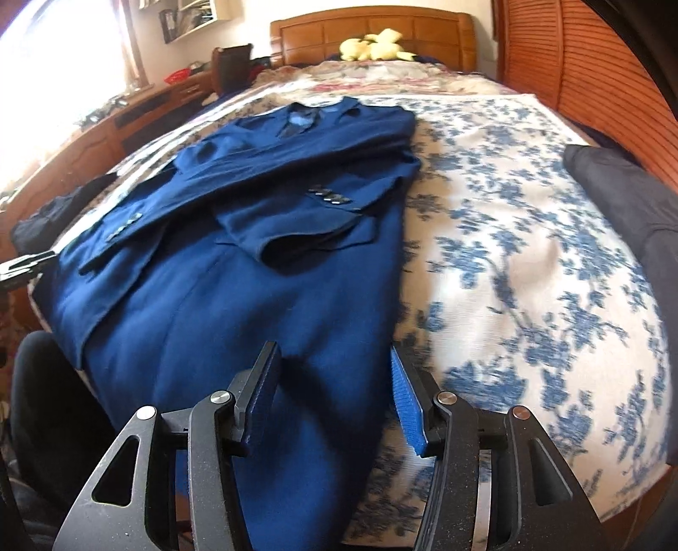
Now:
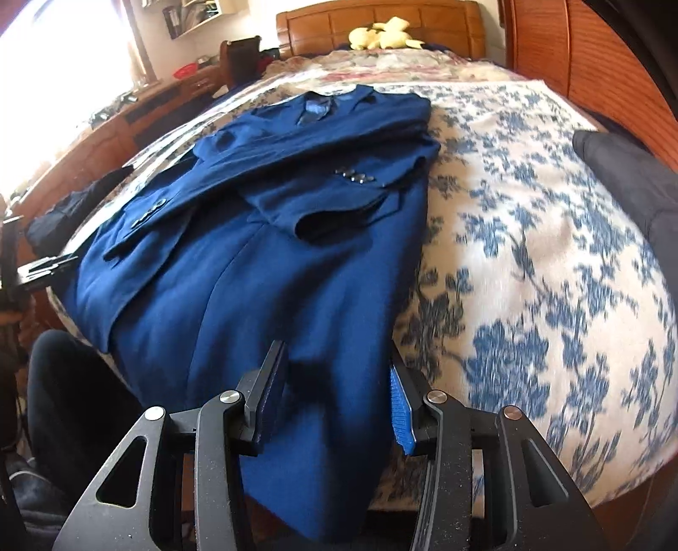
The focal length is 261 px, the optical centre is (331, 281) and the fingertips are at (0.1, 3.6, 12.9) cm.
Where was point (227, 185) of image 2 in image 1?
[201, 202]
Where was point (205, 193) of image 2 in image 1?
[178, 209]
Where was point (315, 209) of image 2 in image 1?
[283, 232]
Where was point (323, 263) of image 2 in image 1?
[288, 292]
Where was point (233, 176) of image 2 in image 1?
[206, 192]
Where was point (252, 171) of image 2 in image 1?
[226, 187]
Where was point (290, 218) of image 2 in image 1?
[256, 242]
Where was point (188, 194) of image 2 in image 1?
[161, 210]
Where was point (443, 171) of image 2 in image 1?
[423, 189]
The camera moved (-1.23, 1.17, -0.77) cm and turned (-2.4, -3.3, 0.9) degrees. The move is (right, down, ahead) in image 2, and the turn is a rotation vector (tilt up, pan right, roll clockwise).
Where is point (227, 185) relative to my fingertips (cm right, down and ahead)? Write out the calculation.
Same point in image 1: (201, 202)
Lens distortion: too large to triangulate
Estimated depth ≈ 23.1 cm
Right of the camera ≈ -10.3 cm
Down from the camera ≈ -9.4 cm
From the fingertips = (right, down, depth) − fingertips = (-10.3, -9.4, 23.1) − (0.1, 3.6, 12.9) = (-10.4, -13.0, 10.2) cm
Is that point where the fingertips would close? no
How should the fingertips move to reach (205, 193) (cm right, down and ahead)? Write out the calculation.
Same point in image 1: (178, 209)
Lens distortion: too large to triangulate
Estimated depth ≈ 22.5 cm
Right of the camera ≈ -12.4 cm
Down from the camera ≈ -8.7 cm
From the fingertips = (right, down, depth) − fingertips = (-12.4, -8.7, 22.5) − (0.1, 3.6, 12.9) = (-12.5, -12.3, 9.6) cm
Is that point where the fingertips would close? no
